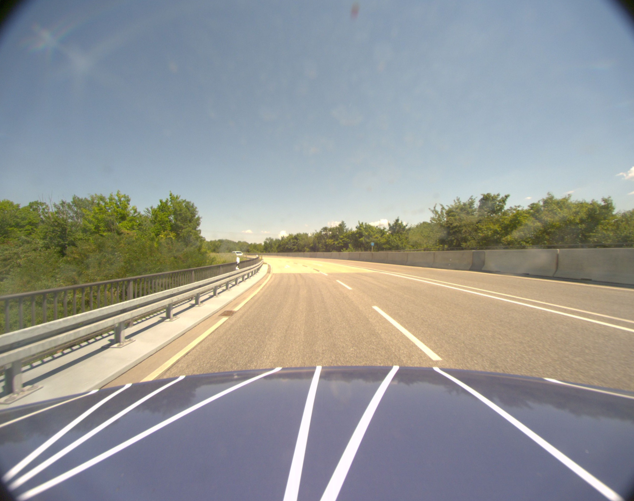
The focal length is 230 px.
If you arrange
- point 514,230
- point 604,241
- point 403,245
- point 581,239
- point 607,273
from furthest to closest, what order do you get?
point 403,245, point 514,230, point 581,239, point 604,241, point 607,273

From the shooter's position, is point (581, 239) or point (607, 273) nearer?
point (607, 273)

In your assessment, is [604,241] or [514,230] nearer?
[604,241]

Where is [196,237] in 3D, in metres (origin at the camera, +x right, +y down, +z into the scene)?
(-14.29, -1.54, 27.28)

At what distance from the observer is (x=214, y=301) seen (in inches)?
298

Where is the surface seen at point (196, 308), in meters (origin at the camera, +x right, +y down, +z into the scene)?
(-3.34, 1.61, 6.34)

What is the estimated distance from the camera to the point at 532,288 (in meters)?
8.18

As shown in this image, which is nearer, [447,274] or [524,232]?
[447,274]

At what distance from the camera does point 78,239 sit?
29060mm

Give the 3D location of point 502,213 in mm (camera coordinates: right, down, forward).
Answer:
(18713, -3709, 22787)

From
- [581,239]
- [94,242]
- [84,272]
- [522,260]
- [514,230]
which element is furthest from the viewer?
[94,242]

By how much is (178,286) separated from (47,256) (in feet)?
112

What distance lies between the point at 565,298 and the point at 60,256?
44124mm

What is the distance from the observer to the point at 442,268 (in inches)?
620

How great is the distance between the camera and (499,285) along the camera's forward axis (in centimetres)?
903

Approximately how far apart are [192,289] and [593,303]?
10.6m

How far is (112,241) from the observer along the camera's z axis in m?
26.7

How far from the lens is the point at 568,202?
14404 mm

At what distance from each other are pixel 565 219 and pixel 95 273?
3642 centimetres

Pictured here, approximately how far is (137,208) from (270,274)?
31.8 meters

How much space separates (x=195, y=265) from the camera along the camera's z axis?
22.6 metres

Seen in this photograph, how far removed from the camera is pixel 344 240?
53.4 metres

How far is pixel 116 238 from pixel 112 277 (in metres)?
4.42
